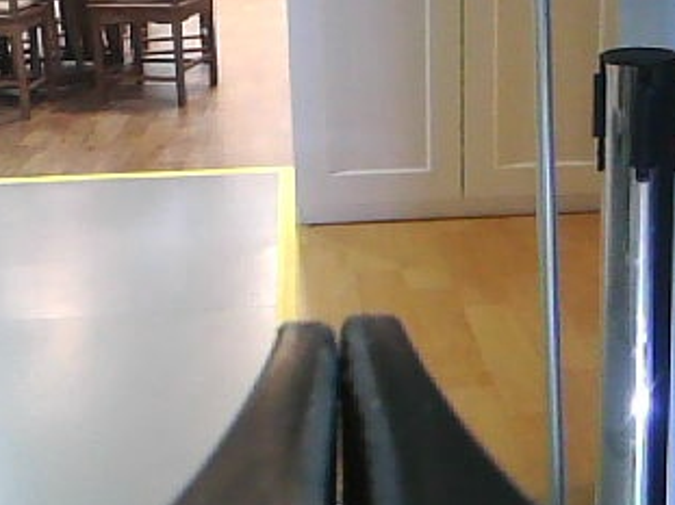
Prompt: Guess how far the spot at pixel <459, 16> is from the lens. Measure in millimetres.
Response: The depth is 2841 mm.

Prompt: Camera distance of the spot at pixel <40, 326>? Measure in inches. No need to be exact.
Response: It's 98 in away.

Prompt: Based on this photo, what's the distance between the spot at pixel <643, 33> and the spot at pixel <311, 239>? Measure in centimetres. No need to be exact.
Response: My estimate is 187 cm.

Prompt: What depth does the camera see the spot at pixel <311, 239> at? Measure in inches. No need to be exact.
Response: Close to 115 in.

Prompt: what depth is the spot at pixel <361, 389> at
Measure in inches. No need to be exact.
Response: About 4 in.

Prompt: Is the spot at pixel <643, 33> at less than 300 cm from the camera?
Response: Yes

